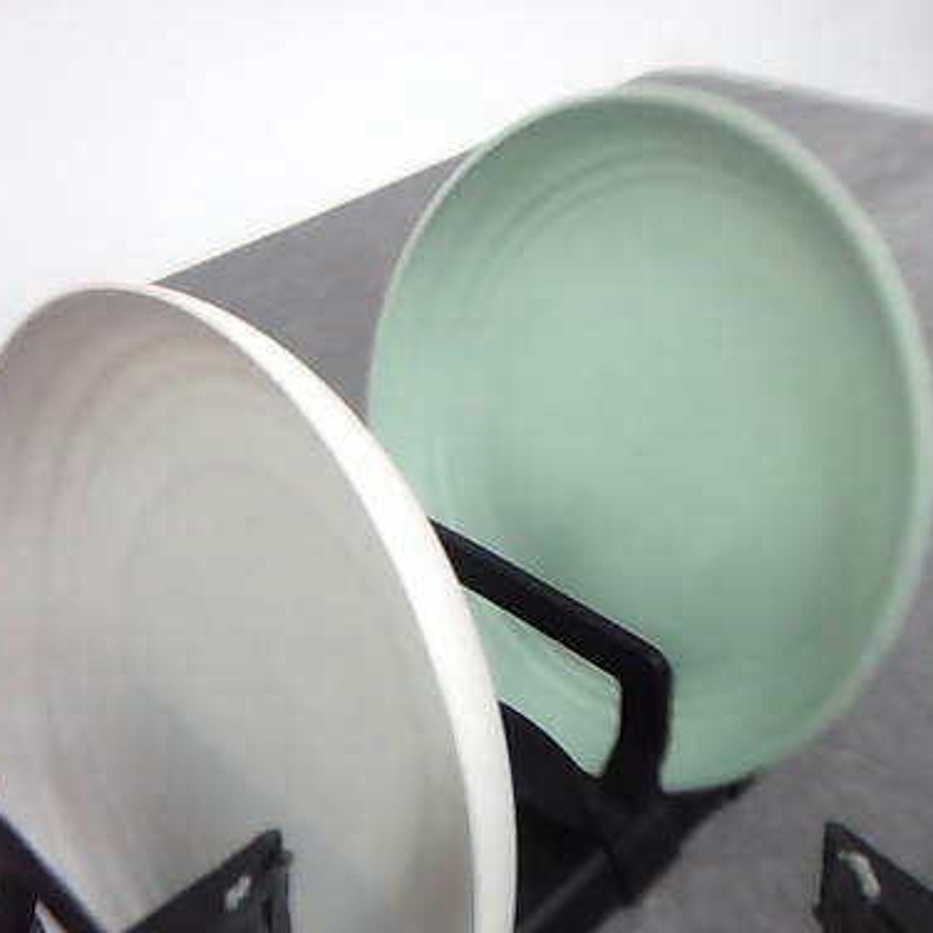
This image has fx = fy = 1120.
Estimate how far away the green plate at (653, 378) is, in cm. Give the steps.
Actual size ~ 18.5 cm
Opposite edges: (469, 159), (889, 642)
Size in pixels = sqrt((889 - 469)**2 + (642 - 159)**2) = 640 px
Depth = focal length * actual size / size in pixels = 1120 * 18.5 / 640 = 32.4 cm
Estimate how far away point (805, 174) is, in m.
0.28
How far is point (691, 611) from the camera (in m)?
0.35
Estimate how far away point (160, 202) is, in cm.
64.3
